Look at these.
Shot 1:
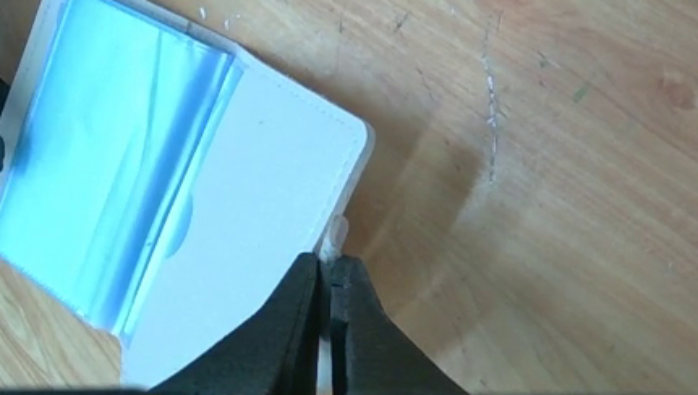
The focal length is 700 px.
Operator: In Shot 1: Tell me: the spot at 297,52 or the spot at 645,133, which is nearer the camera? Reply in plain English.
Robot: The spot at 645,133.
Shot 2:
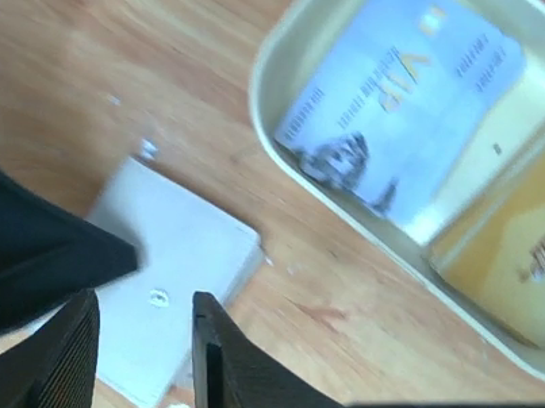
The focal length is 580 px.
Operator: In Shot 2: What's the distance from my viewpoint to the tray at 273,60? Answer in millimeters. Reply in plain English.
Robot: Close to 234 millimetres.
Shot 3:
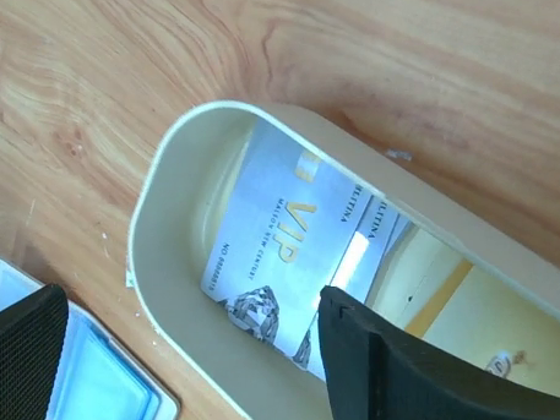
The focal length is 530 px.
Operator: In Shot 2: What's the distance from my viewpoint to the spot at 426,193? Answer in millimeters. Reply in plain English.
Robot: 265 millimetres.
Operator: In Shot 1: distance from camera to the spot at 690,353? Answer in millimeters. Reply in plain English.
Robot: Roughly 151 millimetres.
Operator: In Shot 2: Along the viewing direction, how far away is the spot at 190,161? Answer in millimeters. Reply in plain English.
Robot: Its depth is about 278 millimetres.
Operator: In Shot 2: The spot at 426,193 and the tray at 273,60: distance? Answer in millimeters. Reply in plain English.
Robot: Close to 88 millimetres.
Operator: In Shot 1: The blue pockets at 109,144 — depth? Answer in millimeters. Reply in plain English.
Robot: Roughly 218 millimetres.
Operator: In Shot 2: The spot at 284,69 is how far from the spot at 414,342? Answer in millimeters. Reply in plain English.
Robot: Around 139 millimetres, point to point.
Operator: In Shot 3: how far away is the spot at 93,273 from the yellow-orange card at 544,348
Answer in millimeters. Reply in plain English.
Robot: Straight line: 228 millimetres.
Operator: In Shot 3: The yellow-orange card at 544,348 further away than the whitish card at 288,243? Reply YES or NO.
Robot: NO
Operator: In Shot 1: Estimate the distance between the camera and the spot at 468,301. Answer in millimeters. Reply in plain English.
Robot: The spot at 468,301 sits about 176 millimetres away.
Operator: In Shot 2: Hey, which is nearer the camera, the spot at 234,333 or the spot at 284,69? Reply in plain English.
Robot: The spot at 234,333 sits closer.
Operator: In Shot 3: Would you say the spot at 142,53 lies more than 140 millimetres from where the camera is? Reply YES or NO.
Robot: YES
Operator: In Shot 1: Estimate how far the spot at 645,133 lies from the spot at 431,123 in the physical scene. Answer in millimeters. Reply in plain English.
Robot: About 53 millimetres apart.
